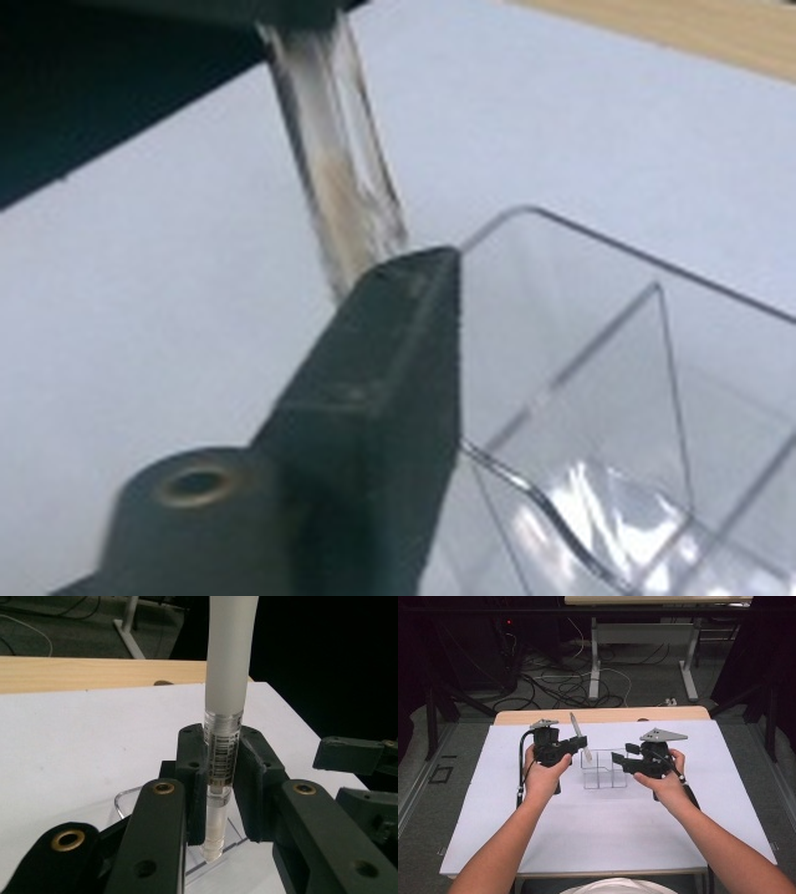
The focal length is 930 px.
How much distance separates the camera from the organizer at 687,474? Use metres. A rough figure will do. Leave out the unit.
0.24
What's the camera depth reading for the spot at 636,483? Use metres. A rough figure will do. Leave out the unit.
0.27
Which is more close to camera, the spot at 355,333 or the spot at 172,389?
spot at 355,333
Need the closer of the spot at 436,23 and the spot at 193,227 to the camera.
spot at 193,227
